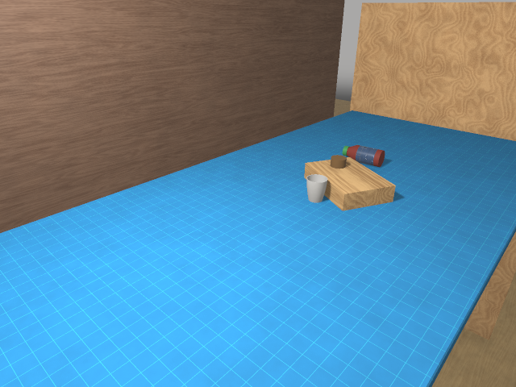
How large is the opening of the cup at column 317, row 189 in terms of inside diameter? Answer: roughly 4.6 centimeters
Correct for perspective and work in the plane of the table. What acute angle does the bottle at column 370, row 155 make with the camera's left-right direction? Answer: roughly 37 degrees
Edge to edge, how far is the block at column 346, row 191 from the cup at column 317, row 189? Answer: roughly 0.9 centimeters
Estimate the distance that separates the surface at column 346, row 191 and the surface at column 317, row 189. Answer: roughly 6.5 centimeters
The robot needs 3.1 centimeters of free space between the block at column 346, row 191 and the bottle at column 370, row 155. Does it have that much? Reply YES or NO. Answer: YES
